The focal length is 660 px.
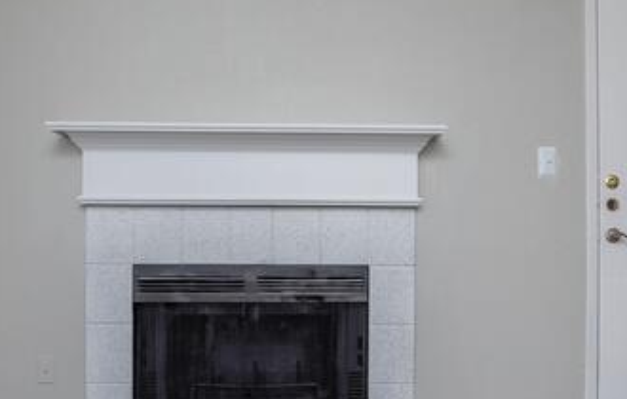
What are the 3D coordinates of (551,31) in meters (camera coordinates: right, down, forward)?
(1.07, -0.75, 2.98)

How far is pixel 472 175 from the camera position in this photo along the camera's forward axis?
2899 mm

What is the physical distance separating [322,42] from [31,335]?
179 centimetres

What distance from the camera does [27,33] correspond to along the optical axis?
2.93m

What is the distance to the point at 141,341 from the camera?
2781 millimetres

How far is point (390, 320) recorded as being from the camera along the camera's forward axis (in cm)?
282

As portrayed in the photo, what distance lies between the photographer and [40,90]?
9.57 feet

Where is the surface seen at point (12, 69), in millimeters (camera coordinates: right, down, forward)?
(-1288, -549, 2920)

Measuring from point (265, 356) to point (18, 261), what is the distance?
113 centimetres

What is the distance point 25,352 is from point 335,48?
74.0 inches

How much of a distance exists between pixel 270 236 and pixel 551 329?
132 centimetres

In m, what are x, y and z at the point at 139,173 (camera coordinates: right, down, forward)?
(-0.74, -0.10, 2.85)

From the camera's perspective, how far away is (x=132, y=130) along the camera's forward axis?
9.01ft

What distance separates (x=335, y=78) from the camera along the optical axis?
9.63ft

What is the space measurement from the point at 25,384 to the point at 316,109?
1729 mm

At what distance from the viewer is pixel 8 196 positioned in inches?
113

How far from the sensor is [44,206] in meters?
2.87

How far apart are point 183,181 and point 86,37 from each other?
2.48 feet
